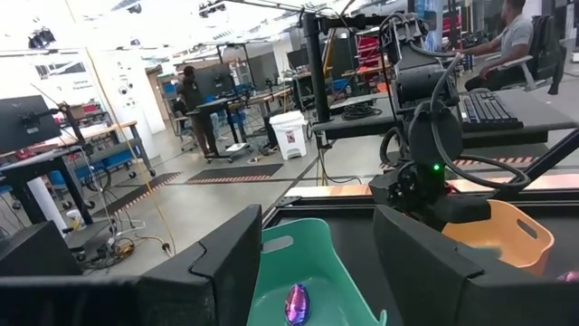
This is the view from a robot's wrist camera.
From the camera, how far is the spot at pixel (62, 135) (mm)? 2897mm
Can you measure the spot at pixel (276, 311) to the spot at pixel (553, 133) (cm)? 88.3cm
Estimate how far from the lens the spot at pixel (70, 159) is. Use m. 3.058m
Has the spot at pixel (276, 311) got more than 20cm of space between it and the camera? yes
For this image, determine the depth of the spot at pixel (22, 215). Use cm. 269.3cm
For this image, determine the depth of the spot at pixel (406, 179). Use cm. 39.0cm
